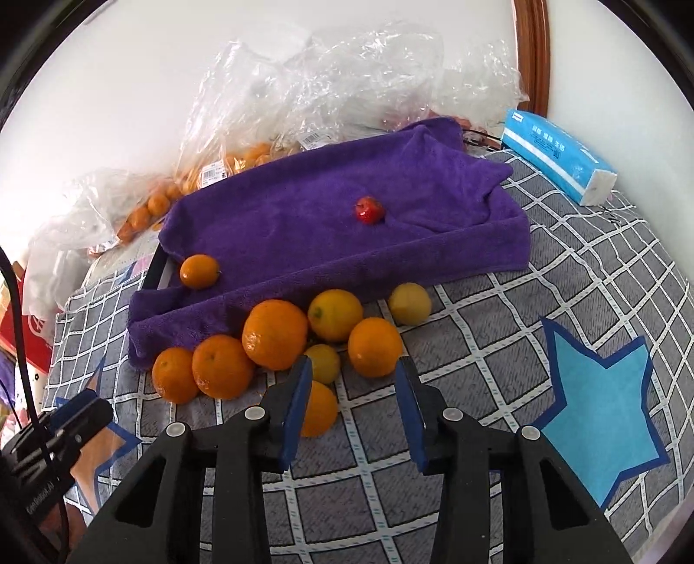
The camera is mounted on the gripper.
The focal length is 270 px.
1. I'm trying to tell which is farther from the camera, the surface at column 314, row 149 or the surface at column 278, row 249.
The surface at column 314, row 149
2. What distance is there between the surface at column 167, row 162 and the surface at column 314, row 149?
312 millimeters
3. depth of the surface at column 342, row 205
252 millimeters
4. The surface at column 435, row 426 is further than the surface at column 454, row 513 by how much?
31 millimeters
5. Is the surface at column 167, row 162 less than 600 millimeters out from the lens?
Yes
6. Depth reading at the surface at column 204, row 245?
255 millimeters
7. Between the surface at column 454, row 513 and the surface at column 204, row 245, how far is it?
300 millimeters
